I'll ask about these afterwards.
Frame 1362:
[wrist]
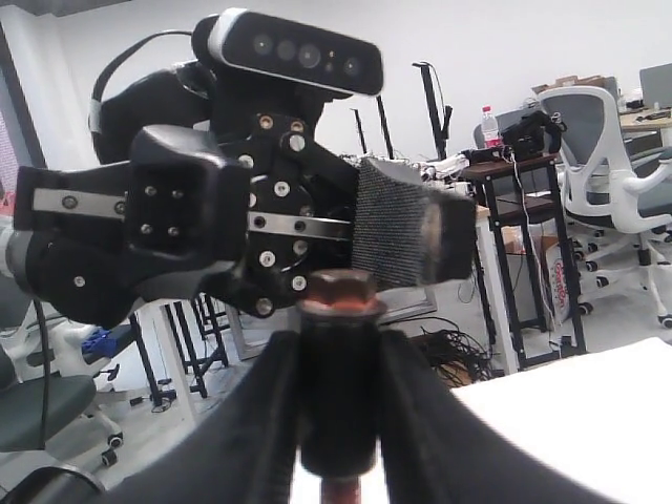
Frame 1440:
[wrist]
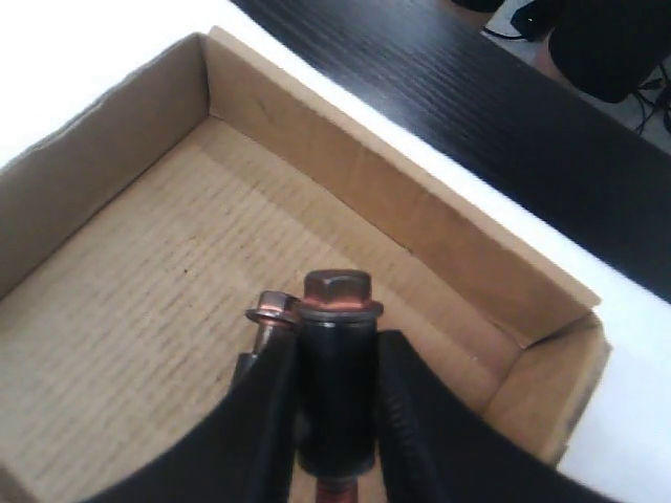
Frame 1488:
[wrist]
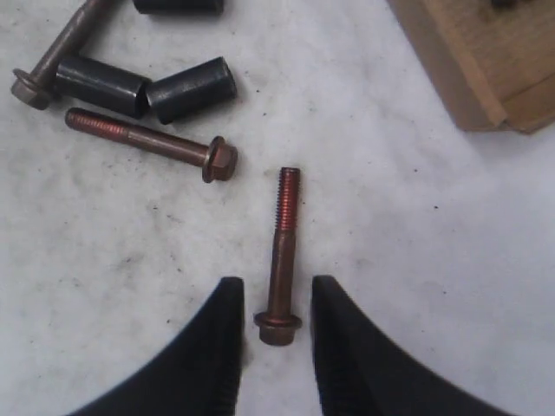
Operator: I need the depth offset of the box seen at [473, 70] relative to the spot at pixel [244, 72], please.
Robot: -0.04 metres
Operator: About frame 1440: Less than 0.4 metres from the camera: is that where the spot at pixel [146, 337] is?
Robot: yes
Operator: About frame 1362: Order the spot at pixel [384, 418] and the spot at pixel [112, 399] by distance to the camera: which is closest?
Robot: the spot at pixel [384, 418]
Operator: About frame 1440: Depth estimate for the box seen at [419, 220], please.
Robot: 0.18 metres
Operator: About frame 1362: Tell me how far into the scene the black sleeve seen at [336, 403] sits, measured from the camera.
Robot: 0.11 metres
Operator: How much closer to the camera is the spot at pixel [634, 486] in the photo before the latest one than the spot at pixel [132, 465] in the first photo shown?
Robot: 1.81 metres
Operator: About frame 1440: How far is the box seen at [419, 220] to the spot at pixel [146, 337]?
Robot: 0.10 metres
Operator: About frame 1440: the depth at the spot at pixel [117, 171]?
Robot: 0.18 metres
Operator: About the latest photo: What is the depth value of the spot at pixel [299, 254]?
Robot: 0.19 metres
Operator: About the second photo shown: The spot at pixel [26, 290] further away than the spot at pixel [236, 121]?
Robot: no
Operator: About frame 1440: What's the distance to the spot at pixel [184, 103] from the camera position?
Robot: 0.19 metres
